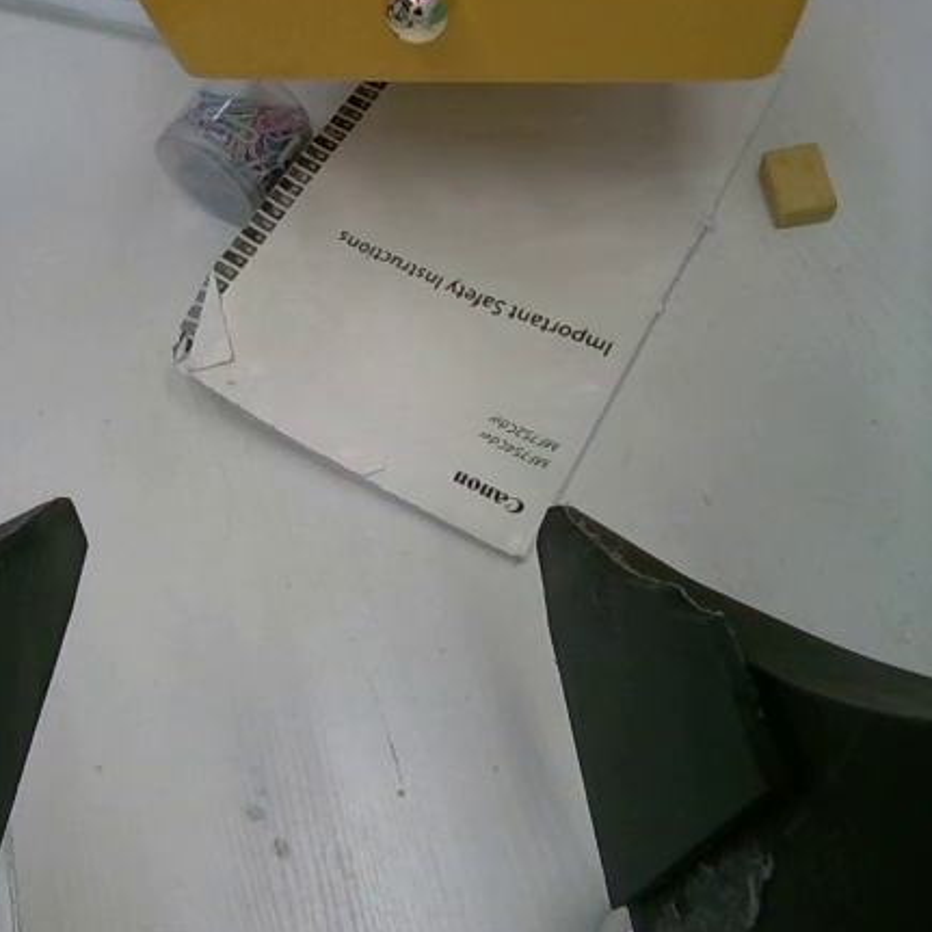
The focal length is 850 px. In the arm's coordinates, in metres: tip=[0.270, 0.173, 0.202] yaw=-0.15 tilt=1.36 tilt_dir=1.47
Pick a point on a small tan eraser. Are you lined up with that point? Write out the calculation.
Small tan eraser: at (796, 187)
Where the gripper would land if lowered vertically: (440, 699)
Error right in the image ≈ 0.158 m
Error up in the image ≈ 0.195 m
Image right, in the arm's axes = (cos(yaw), sin(yaw)) = (cos(-0.15), sin(-0.15)) = (0.989, -0.149)
Image up, in the arm's axes = (-sin(yaw), cos(yaw)) = (0.149, 0.989)
Move = error right × image right + error up × image up = 0.158 × (0.989, -0.149) + 0.195 × (0.149, 0.989) = (0.185, 0.169) m
New position = tip + move = (0.270, 0.173) + (0.185, 0.169) = (0.455, 0.342) m
Distance to move = √(0.185² + 0.169²) = 0.251 m
Lined up (within 0.02 m)? 0.251 ≥ 0.02, so no
